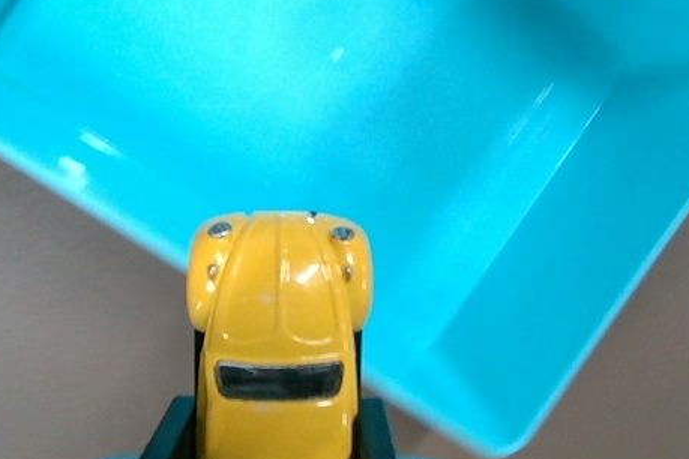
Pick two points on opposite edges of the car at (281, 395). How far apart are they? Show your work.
Real size ≈ 4.0 cm
Opposite edges: (195, 395), (359, 395)
Size in the image = 359 - 195 = 164 px
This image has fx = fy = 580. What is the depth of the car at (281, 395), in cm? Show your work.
Depth = focal length · real size / size in the image = 580 · 4.0 / 164 = 14.1 cm
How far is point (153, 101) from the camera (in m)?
0.306
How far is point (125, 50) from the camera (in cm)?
29.9
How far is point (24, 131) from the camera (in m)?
0.237
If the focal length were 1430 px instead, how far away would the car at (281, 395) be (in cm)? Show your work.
Depth = focal length · real size / size in the image = 1430 · 4.0 / 164 = 34.9 cm
